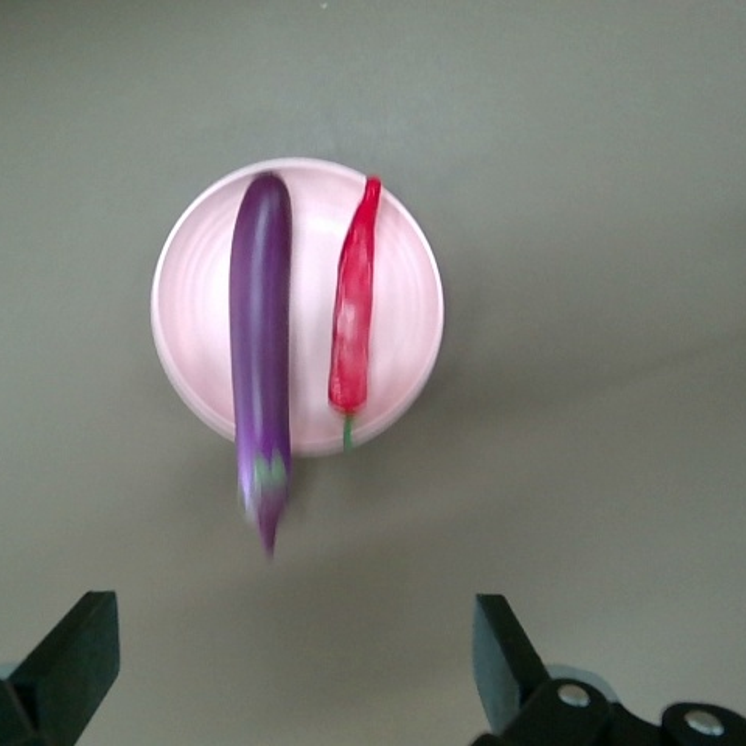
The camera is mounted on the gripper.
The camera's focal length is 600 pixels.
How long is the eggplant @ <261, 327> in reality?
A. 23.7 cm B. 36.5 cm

A.

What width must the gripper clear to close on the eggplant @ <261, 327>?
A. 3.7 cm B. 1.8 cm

A.

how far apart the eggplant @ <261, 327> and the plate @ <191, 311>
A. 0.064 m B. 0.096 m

A.

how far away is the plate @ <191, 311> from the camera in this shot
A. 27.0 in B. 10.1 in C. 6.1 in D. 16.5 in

D.

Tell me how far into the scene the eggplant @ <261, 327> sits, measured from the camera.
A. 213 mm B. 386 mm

B.

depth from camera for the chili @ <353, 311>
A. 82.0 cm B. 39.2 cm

B.

